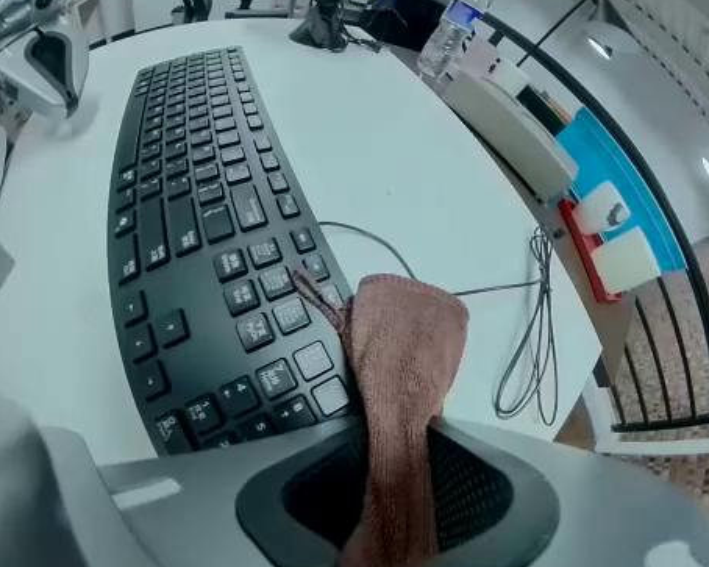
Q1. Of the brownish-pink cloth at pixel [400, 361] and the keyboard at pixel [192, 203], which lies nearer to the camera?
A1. brownish-pink cloth

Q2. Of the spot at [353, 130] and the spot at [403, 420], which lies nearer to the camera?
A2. spot at [403, 420]

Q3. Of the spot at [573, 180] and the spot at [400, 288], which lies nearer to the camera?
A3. spot at [400, 288]

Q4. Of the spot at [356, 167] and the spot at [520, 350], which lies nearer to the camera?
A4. spot at [520, 350]

